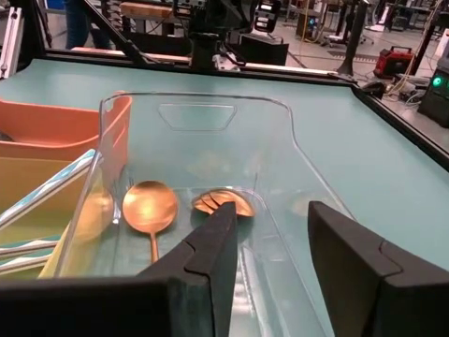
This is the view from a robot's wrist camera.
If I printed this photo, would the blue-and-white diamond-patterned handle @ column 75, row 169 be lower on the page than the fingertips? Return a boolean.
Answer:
false
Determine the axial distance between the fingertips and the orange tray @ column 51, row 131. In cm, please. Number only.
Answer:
27.1
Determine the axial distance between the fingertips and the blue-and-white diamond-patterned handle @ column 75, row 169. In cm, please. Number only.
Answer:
12.4
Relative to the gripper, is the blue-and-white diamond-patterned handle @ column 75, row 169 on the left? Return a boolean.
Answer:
true
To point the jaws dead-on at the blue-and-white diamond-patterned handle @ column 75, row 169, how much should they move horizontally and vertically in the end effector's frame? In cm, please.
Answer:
left 13.7 / down 2.8
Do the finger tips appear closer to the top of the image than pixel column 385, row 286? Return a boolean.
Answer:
true
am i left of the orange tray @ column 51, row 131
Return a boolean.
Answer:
false
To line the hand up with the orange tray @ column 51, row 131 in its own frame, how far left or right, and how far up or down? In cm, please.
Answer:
left 24.2 / down 3.4
